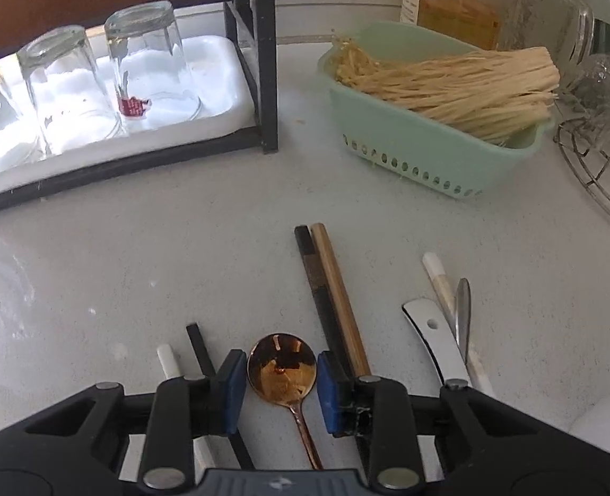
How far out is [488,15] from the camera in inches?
10.96

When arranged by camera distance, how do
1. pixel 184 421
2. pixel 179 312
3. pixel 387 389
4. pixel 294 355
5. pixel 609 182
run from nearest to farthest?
pixel 184 421
pixel 387 389
pixel 294 355
pixel 179 312
pixel 609 182

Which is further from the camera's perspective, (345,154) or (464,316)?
(345,154)

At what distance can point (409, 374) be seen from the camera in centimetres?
17.5

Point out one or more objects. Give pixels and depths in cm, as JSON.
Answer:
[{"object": "white-handled utensil", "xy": [435, 341], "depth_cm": 17.9}, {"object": "black stick", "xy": [199, 346], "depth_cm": 17.6}, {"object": "copper spoon", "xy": [282, 367], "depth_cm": 15.6}]

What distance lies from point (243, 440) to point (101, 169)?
189mm

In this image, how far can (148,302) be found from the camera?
0.627 ft

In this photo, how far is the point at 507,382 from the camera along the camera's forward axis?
0.173 meters

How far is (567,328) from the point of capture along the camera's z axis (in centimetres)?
19.1

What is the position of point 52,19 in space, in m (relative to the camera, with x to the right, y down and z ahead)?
(-0.179, -0.170, 0.210)

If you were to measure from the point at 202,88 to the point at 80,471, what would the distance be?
0.293 m

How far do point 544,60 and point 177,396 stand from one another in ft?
0.849

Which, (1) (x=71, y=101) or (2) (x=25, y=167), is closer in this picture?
(2) (x=25, y=167)

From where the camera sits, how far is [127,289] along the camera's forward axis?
19.4 centimetres

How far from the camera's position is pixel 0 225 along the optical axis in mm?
217

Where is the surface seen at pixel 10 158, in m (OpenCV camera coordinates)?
(-0.224, -0.073, 0.239)

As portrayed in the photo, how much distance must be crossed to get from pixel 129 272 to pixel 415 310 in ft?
0.499

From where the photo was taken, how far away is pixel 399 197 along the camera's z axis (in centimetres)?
24.3
